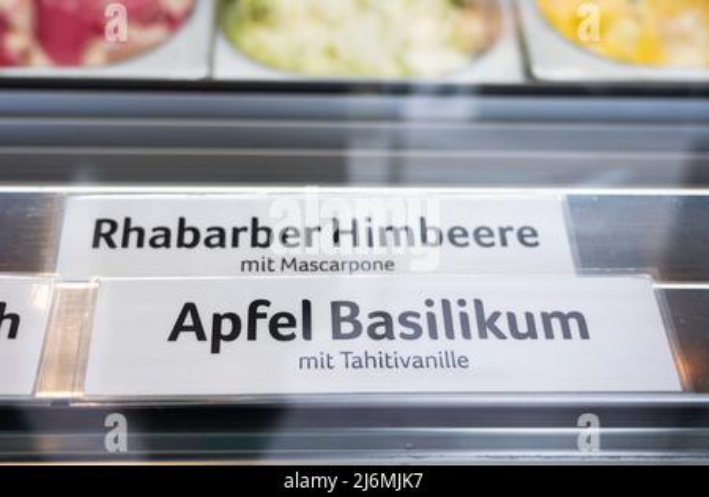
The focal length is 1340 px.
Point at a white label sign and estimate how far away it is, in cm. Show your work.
Location: (378, 338)
Edge pixels: (95, 338), (667, 338)
Size in pixels = 667 − 95 = 572 px
True size ≈ 14.7 cm
Distance = focal length × true size ÷ size in pixels = 1340 × 14.7 ÷ 572 = 34.4 cm
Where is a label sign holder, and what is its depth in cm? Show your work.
Location: (367, 395)
Edge pixels: (79, 376), (684, 376)
Size in pixels = 684 − 79 = 605 px
True size ≈ 15.3 cm
Distance = focal length × true size ÷ size in pixels = 1340 × 15.3 ÷ 605 = 33.9 cm
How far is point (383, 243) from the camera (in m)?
0.37
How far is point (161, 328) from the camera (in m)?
0.34
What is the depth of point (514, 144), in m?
0.40
